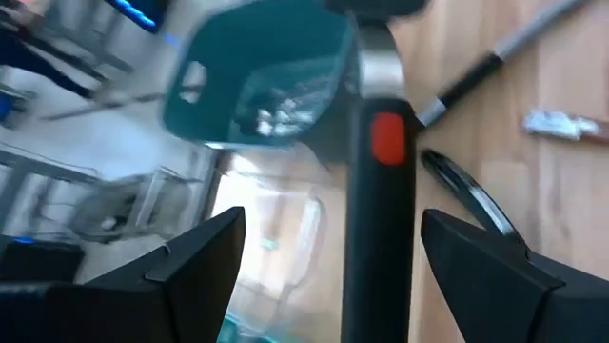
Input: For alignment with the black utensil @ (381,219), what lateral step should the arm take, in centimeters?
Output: 1.5 right
